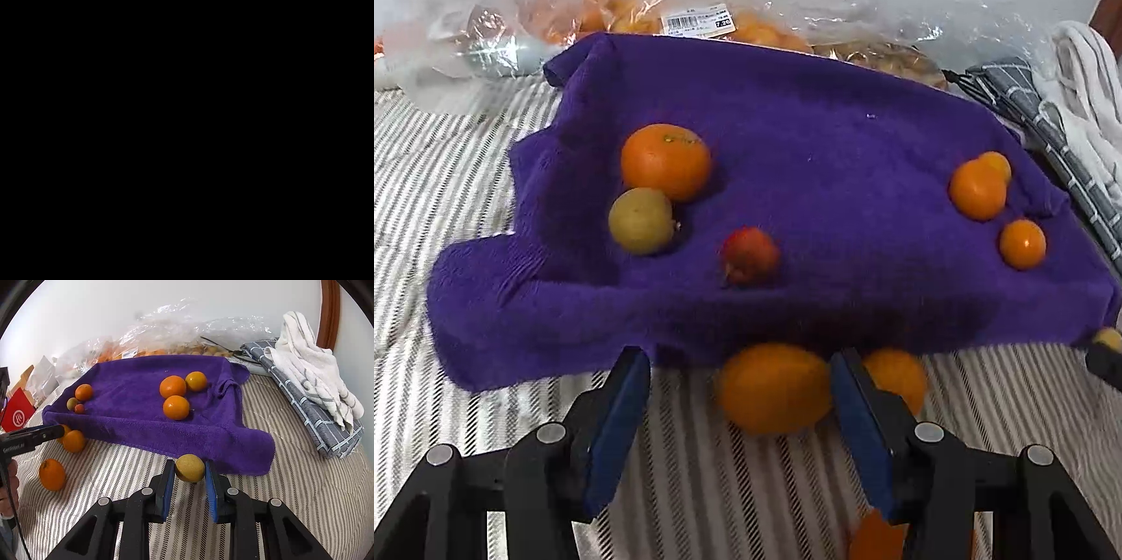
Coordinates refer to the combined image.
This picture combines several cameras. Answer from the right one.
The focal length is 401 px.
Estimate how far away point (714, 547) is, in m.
0.102
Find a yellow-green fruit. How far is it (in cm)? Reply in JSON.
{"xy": [640, 220], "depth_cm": 14.8}
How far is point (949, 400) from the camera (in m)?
0.152
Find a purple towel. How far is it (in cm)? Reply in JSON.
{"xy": [811, 165], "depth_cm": 22.8}
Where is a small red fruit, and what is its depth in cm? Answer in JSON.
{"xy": [749, 254], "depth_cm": 15.2}
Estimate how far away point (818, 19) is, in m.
0.308
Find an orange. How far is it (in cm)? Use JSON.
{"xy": [771, 396], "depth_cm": 11.7}
